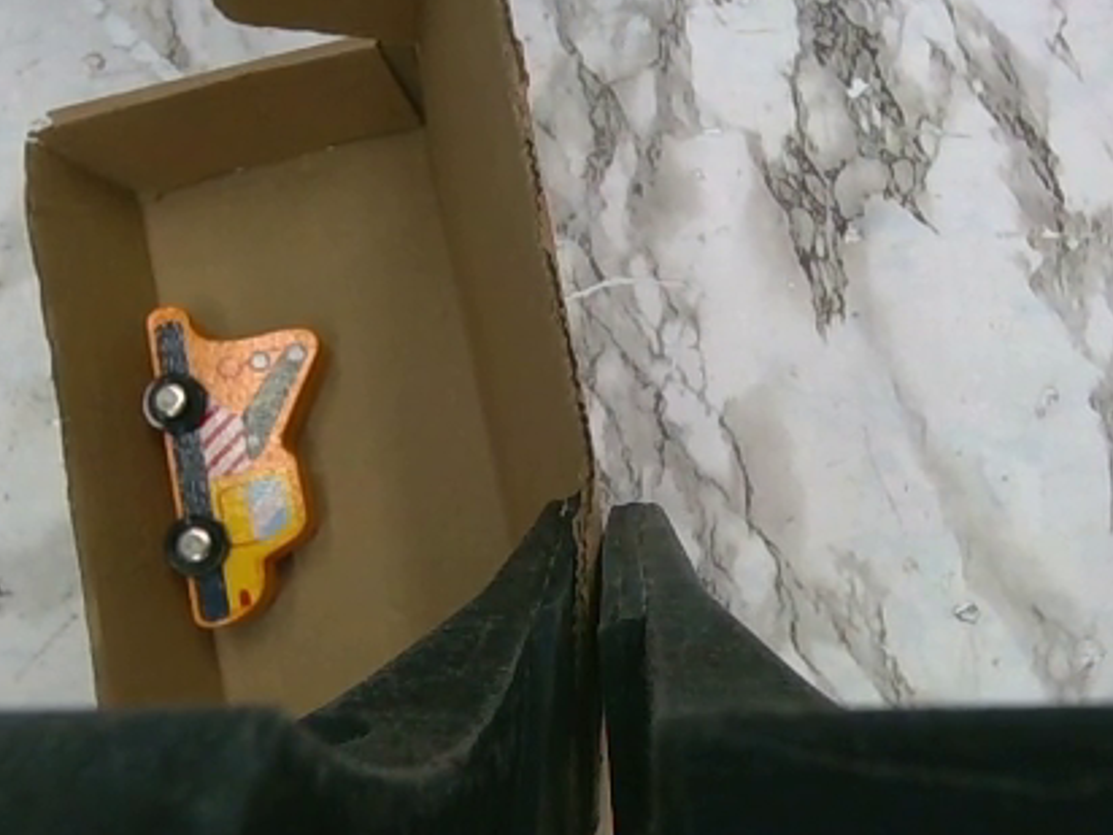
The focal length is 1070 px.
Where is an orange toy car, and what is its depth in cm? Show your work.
Location: (225, 395)
Edges: (219, 626), (232, 342)
Size in the image = sqrt((232 - 219)**2 + (626 - 342)**2) = 284 px
Physical size ~ 7.6 cm
Depth = focal length * physical size / size in the image = 1070 * 7.6 / 284 = 28.6 cm
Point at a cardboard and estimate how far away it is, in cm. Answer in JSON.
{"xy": [339, 187], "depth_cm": 31.9}
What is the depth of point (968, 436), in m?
0.36
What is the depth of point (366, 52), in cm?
27.7
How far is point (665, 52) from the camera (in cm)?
36.6
